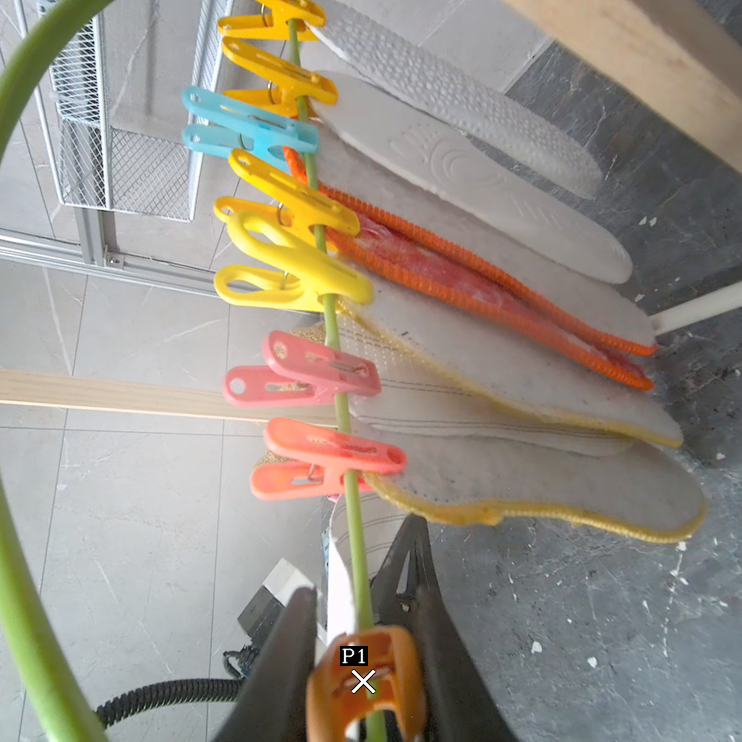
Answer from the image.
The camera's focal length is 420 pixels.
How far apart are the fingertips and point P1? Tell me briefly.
About 16 millimetres from point P1.
